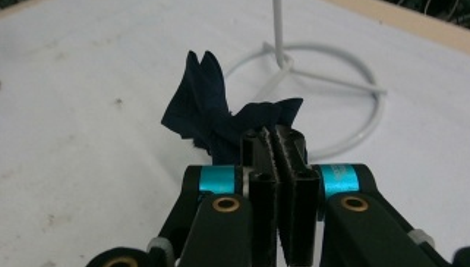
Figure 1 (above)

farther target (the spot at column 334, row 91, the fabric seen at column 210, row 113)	the spot at column 334, row 91
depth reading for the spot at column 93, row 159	24.4 cm
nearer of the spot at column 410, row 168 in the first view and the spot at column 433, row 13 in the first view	the spot at column 410, row 168 in the first view
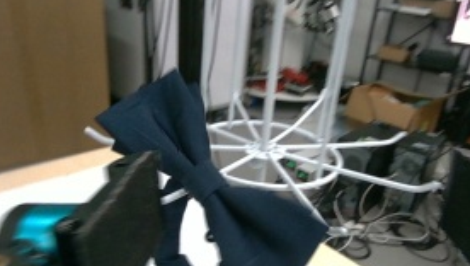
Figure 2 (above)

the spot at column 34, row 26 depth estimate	179.0 cm
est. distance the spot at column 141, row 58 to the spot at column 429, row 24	215.9 cm
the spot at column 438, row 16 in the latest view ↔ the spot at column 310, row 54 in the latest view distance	112.6 cm
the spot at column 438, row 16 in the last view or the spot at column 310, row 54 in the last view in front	the spot at column 438, row 16 in the last view
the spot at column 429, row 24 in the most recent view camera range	280.4 cm
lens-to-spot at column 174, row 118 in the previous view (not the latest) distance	18.6 cm
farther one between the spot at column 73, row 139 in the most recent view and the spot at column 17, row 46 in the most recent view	the spot at column 73, row 139 in the most recent view
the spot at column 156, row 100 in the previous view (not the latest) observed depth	28.1 cm
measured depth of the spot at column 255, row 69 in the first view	29.0 cm
